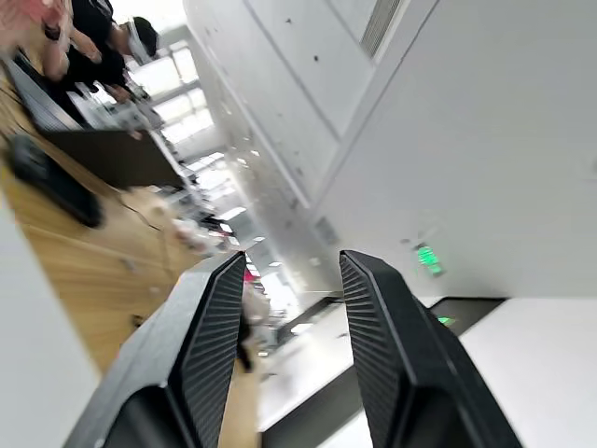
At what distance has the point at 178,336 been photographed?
61 millimetres

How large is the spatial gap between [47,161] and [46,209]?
0.098 meters

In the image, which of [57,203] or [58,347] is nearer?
[58,347]

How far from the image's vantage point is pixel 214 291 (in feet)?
0.237

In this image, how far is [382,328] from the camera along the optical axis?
0.063m

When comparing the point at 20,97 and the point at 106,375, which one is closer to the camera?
the point at 106,375

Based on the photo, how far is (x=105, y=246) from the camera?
591 mm

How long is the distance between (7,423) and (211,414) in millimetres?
291

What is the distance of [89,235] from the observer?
55.2 cm

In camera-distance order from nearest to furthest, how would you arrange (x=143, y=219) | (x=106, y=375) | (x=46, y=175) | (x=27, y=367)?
(x=106, y=375) → (x=27, y=367) → (x=46, y=175) → (x=143, y=219)

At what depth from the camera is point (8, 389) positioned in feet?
0.799

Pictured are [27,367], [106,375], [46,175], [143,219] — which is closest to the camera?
[106,375]

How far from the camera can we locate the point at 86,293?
43.6 centimetres

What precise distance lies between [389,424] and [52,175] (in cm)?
65.1

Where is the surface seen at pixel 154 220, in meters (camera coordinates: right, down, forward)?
(-0.524, -0.074, 1.042)

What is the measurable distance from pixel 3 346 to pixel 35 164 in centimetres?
34.1

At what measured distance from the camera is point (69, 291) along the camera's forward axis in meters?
0.404

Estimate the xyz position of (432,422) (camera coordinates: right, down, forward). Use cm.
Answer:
(2.6, 3.5, 5.4)

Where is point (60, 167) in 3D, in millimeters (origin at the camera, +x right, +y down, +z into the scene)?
(-446, -138, 531)

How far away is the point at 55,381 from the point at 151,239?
0.635m

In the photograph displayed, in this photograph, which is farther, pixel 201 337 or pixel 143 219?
pixel 143 219

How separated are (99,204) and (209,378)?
70.3 cm

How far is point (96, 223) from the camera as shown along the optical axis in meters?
0.592
